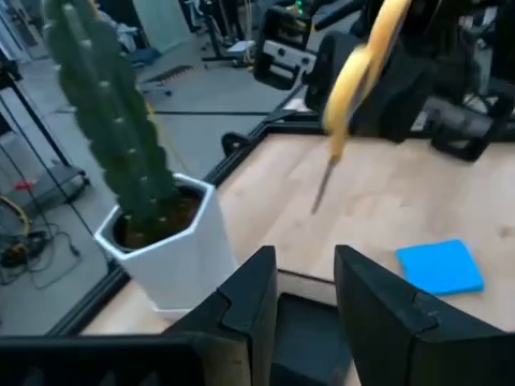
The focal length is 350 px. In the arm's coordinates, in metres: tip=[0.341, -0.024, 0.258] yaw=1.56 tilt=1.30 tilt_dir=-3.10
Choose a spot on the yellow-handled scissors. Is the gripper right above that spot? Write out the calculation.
Yellow-handled scissors: at (354, 74)
Spot straight below the gripper: below the image
Error right in the image ≈ 0.036 m
Error up in the image ≈ 0.092 m
Image right, in the arm's axes = (cos(yaw), sin(yaw)) = (cos(1.56), sin(1.56)) = (0.011, 1.000)
Image up, in the arm's axes = (-sin(yaw), cos(yaw)) = (-1.000, 0.011)
Move = error right × image right + error up × image up = 0.036 × (0.011, 1.000) + 0.092 × (-1.000, 0.011) = (-0.092, 0.037) m
Target = tip + move = (0.341, -0.024) + (-0.092, 0.037) = (0.249, 0.013) m
Distance to move = √((-0.092)² + 0.037²) = 0.099 m
Lined up (within 0.02 m)? 0.099 ≥ 0.02, so no
